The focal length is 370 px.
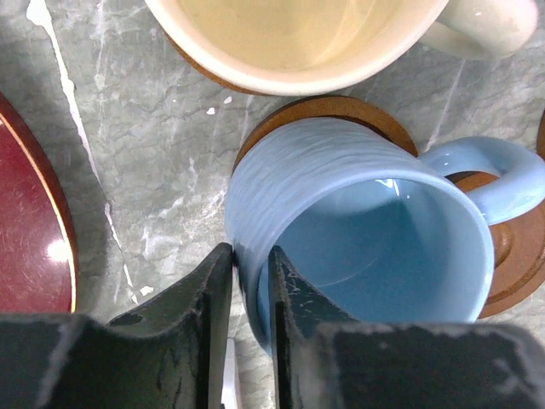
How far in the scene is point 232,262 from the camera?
138mm

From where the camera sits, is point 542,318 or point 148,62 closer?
point 148,62

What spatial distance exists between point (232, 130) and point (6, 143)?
11.8cm

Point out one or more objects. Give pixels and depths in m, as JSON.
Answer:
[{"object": "coaster", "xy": [526, 247], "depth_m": 0.237}, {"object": "light blue cup", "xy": [357, 247], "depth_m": 0.205}]

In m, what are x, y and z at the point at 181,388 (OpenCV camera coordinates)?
(-0.014, 0.029, 0.057)

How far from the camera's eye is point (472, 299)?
141 millimetres

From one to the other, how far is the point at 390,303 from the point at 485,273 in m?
0.051

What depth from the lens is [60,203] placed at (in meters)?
0.188

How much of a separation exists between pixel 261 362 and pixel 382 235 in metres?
0.136

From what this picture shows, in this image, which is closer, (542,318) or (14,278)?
(14,278)

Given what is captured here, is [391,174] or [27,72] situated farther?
[27,72]

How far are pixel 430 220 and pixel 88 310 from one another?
213 mm

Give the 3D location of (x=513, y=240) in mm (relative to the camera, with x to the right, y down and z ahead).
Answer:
(154, 23, 235)

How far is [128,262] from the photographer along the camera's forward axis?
0.739 ft

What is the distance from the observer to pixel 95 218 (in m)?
0.212

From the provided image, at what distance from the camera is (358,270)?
204mm

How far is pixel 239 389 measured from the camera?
0.274m

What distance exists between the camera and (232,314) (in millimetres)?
248
